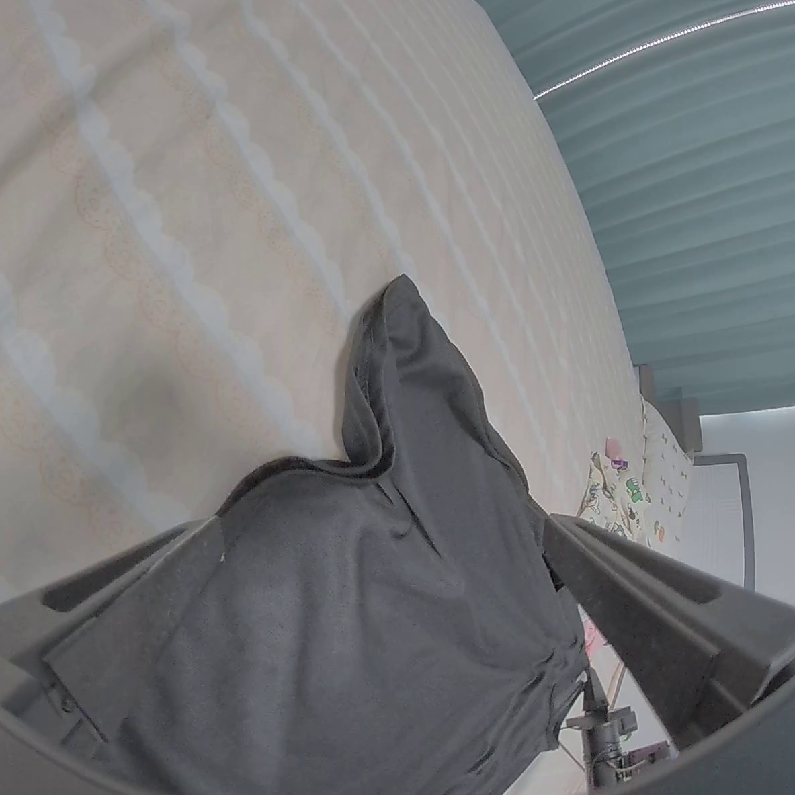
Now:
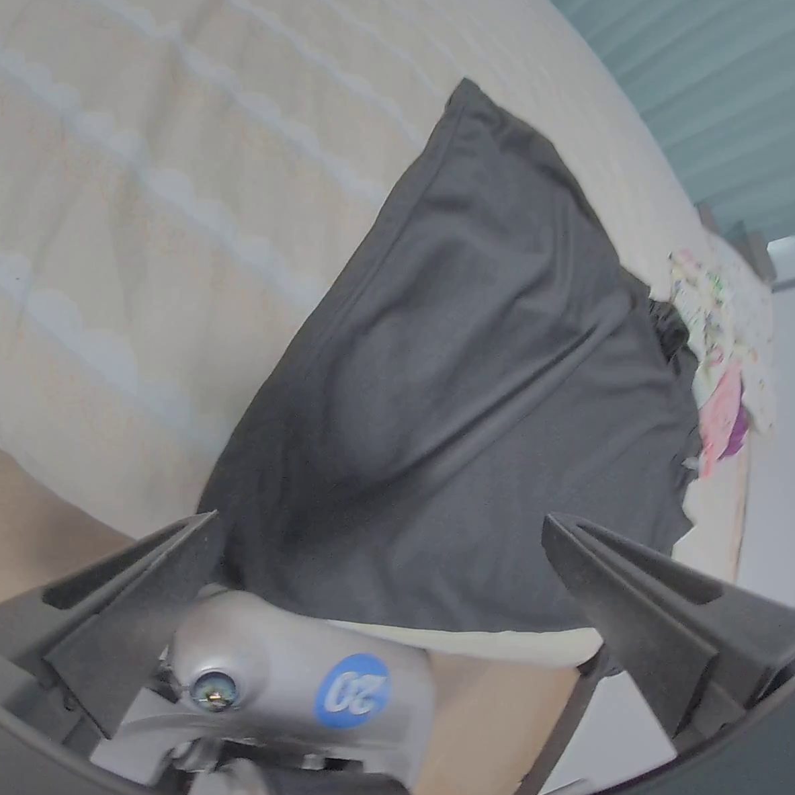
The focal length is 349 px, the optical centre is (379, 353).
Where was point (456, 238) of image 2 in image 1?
[279, 562]
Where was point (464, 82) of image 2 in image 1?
[399, 280]
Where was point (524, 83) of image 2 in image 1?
[486, 266]
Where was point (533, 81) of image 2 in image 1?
[500, 261]
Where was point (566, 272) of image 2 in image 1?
[443, 552]
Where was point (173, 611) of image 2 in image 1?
on the gripper
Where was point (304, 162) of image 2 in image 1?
[73, 460]
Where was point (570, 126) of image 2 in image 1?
[525, 320]
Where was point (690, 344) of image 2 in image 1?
hidden
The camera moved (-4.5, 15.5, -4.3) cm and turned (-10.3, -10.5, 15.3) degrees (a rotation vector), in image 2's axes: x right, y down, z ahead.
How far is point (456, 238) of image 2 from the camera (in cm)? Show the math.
Match in image 1: (279, 562)
Lens distortion: too large to triangulate
Estimated depth: about 21.8 cm
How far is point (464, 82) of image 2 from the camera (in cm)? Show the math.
Match in image 1: (399, 280)
Lens distortion: too large to triangulate
Estimated depth: about 27.2 cm
